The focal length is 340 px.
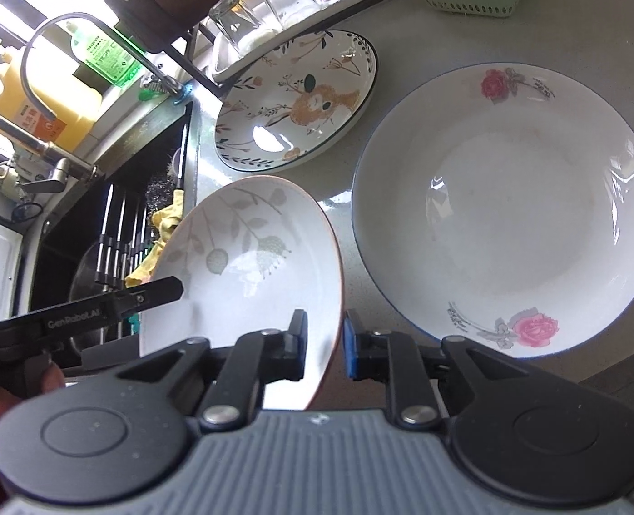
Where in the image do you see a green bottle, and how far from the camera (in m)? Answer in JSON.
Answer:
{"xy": [106, 58], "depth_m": 0.472}

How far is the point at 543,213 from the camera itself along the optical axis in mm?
179

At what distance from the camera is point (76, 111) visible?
1.741 feet

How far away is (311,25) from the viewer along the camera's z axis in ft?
1.12

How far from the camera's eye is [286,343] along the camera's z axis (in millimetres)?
105

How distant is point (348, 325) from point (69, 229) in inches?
32.78

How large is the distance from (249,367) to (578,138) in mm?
241

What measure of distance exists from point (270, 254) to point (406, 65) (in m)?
0.22

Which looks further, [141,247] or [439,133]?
[141,247]

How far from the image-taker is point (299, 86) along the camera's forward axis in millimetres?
323

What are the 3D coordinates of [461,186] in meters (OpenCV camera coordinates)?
(0.099, -0.047, 0.212)

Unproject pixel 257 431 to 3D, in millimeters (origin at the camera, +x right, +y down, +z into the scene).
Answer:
(-11, 31, 53)

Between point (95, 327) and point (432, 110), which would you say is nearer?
point (95, 327)

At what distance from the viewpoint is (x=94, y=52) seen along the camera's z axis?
0.45 meters

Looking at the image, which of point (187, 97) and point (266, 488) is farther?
point (187, 97)

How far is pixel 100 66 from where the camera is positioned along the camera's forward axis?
47.9 centimetres

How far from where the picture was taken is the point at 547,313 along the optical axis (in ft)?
0.51

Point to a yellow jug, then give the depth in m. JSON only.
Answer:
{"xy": [74, 98], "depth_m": 0.528}

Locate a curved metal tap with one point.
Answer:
(27, 57)

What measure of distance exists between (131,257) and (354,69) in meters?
0.47
